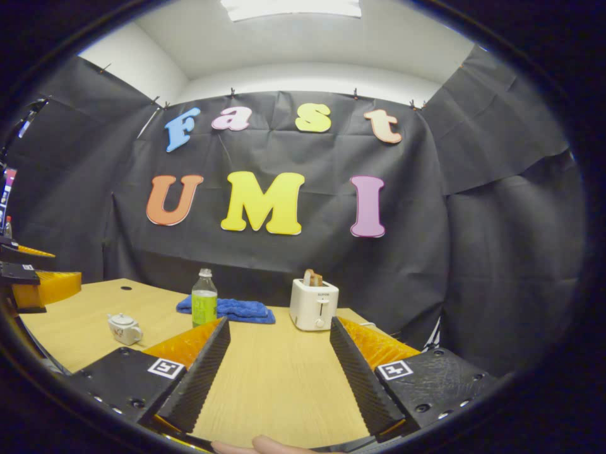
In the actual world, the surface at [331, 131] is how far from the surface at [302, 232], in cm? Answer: 68.4 cm.
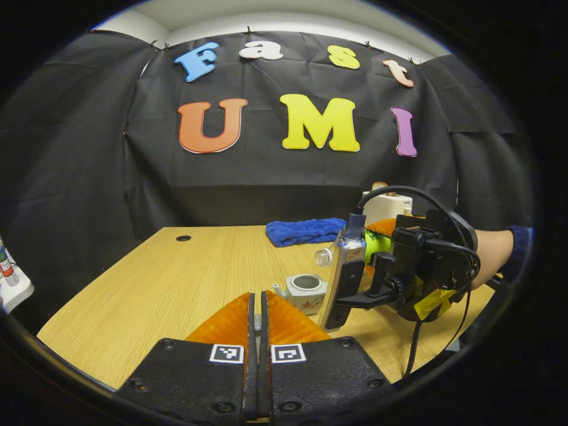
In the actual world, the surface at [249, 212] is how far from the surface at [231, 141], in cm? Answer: 33.8 cm.
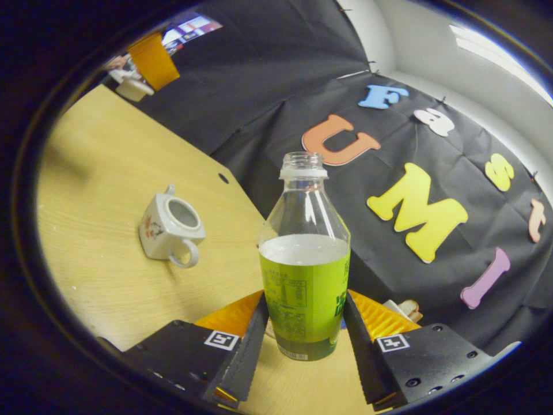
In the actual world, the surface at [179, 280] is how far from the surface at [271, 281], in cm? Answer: 17.2 cm.
